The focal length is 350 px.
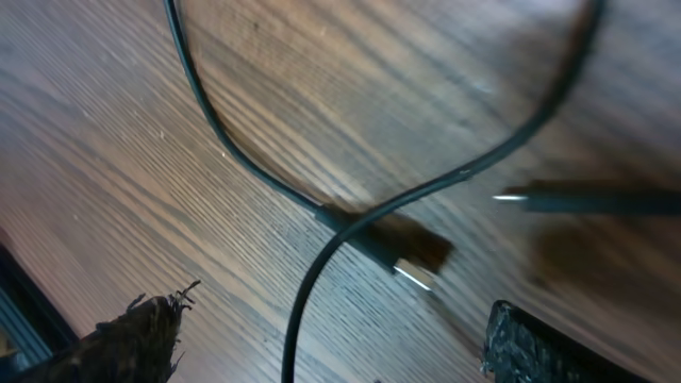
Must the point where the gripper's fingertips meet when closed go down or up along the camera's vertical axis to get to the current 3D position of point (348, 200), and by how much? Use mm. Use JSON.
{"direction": "up", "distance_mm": 31}

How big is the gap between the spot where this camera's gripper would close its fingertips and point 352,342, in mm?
64

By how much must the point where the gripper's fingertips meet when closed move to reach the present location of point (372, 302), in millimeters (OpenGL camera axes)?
(14, -11, -45)

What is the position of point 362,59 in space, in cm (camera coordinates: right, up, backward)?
(0.8, 4.4, -11.7)

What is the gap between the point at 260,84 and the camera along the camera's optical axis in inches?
5.46

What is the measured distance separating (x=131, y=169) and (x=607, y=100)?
0.22 m

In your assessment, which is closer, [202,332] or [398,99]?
[398,99]

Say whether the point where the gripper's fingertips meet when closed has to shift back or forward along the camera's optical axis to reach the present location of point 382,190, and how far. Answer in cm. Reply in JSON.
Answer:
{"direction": "forward", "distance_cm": 3.0}

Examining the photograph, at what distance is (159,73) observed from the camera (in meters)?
0.17

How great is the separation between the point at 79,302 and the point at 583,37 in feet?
1.17

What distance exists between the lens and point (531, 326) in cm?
7.6

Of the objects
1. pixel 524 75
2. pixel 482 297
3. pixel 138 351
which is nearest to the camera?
pixel 138 351

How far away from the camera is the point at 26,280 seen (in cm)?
31.1

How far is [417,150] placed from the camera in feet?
0.38

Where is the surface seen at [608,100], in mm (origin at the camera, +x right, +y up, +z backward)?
(70, 23, -89)

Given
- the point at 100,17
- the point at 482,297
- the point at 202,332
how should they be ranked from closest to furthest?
the point at 482,297, the point at 100,17, the point at 202,332

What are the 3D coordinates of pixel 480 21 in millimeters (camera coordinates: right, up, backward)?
(41, 48, -98)

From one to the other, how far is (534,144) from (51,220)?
325 mm

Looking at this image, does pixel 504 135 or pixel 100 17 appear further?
pixel 100 17

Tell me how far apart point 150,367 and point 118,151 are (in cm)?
15.7

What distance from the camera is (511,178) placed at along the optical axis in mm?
104

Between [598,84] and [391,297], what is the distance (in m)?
0.10

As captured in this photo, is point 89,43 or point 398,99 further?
point 89,43

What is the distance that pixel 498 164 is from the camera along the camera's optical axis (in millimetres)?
105

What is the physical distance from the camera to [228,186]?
6.38 inches

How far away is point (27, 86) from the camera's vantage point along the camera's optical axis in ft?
0.75

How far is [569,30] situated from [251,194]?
0.13 metres
